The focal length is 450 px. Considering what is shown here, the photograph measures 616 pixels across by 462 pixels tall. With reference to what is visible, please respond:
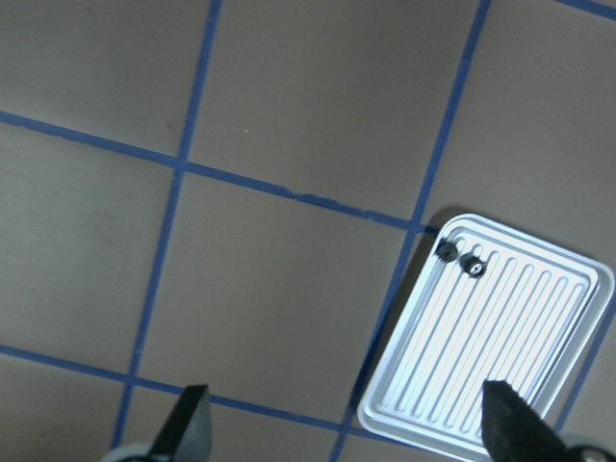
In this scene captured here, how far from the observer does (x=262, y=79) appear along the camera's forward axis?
1.380 ft

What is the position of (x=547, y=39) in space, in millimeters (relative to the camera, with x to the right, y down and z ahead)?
(222, -179, 418)

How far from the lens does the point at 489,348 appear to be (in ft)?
1.599

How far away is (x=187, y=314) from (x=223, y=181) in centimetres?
14.8

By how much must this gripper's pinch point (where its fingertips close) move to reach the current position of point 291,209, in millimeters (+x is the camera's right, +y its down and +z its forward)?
(-31, -79, 290)

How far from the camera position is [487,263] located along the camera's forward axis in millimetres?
465

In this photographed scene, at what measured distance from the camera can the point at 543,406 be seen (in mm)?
500

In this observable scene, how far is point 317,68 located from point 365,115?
0.063m

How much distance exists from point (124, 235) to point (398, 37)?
0.329 meters

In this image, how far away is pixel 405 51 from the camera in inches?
16.44

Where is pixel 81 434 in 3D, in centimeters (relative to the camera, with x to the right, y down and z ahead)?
(-25.9, 23.1, 50.5)

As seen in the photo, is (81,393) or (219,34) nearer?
(219,34)

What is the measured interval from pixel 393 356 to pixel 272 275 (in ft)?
0.521

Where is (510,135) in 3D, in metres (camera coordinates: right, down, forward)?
(0.196, -0.094, 0.438)

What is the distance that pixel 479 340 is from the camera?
485 mm

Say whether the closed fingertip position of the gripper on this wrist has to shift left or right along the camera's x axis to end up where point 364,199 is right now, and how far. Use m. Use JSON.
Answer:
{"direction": "right", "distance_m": 0.043}

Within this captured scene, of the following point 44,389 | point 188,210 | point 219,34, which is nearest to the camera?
point 219,34

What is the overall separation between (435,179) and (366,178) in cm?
6.9

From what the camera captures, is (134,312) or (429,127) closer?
(429,127)

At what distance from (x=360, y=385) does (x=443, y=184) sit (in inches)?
9.32

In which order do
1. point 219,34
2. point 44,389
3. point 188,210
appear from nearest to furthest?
point 219,34
point 188,210
point 44,389

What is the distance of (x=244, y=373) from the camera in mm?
491

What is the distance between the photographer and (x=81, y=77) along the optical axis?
1.367ft

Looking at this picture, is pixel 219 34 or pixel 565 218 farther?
pixel 565 218

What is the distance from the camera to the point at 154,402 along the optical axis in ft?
1.629

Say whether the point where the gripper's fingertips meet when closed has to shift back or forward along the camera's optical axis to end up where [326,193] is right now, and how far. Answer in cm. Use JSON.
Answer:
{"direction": "forward", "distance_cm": 28.7}

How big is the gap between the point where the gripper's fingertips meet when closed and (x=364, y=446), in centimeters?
40.7
